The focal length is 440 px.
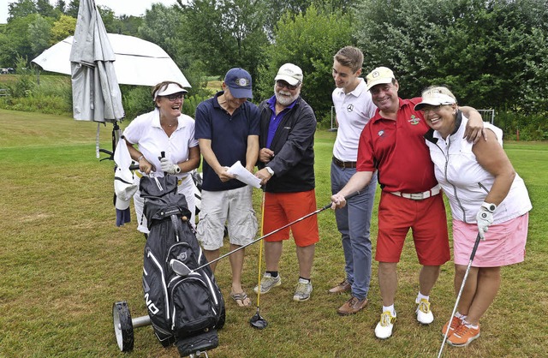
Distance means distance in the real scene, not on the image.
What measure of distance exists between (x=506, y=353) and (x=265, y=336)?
1723 mm

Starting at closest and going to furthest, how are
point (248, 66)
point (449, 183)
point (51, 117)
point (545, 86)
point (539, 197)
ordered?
point (449, 183)
point (539, 197)
point (545, 86)
point (51, 117)
point (248, 66)

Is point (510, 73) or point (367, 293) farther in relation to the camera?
point (510, 73)

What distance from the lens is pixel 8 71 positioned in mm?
63031

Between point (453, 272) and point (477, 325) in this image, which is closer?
point (477, 325)

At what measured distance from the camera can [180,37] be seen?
36.4 metres

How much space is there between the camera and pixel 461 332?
10.4 ft

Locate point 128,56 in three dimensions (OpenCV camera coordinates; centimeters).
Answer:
(-291, -244, 874)

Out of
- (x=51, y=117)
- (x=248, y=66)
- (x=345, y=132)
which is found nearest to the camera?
(x=345, y=132)

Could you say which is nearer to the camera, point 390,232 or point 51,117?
point 390,232

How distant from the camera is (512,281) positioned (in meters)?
4.16

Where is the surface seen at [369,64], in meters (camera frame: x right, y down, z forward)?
(4.80, -5.75, 21.94)

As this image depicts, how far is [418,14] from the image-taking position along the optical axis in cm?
2005

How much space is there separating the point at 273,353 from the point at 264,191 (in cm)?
141

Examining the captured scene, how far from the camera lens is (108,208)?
23.2 feet

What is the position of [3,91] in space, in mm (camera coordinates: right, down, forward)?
(-20549, -6676, 33188)

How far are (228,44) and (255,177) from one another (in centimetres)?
3279

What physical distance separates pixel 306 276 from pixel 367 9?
2092 cm

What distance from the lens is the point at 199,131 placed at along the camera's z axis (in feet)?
12.0

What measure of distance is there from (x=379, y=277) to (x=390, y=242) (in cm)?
31

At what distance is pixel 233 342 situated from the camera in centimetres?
325

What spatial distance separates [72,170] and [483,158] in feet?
31.0

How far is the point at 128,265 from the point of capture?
4773 millimetres
